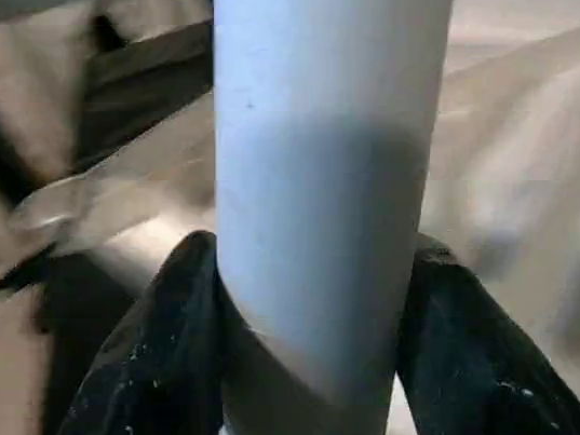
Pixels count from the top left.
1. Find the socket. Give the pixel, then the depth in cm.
This image doesn't seem to have a socket in it.
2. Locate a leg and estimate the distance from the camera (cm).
(x=323, y=171), 7 cm
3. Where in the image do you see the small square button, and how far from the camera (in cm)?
The camera can't see the small square button from here.
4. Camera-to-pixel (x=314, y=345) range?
8 cm.
